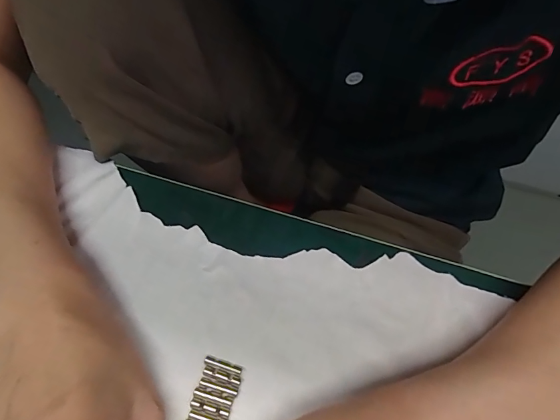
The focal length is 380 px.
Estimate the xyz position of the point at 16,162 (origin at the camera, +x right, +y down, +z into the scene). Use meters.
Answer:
(-0.142, -0.025, 0.206)

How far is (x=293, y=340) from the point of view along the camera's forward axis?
8.08 inches

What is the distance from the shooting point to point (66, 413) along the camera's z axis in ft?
0.46

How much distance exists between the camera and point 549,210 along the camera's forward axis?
1.894 ft

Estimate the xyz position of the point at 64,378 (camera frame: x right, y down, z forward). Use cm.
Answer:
(-8.6, 6.7, 15.2)

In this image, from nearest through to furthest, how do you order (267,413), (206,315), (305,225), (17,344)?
1. (17,344)
2. (267,413)
3. (206,315)
4. (305,225)

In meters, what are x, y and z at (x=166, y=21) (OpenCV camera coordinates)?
(-0.062, -0.103, 0.209)

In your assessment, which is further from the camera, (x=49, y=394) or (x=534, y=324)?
(x=534, y=324)

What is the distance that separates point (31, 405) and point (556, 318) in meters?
0.22

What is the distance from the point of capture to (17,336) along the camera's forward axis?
17.0 centimetres

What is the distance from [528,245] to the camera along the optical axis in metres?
0.58

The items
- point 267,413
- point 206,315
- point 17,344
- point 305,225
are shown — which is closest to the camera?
point 17,344

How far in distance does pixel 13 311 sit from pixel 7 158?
0.08 m

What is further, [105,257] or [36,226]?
[105,257]

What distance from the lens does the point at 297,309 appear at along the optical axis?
0.21m

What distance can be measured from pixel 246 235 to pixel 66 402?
0.12m

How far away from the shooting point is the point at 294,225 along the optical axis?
0.777 feet

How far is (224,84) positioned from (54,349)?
171 mm

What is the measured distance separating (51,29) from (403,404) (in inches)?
10.00

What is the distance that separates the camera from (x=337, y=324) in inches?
8.27

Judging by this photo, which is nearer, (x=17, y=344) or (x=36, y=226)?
(x=17, y=344)

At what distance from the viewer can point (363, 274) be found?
22.3 centimetres

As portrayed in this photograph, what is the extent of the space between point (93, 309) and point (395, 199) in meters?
0.31
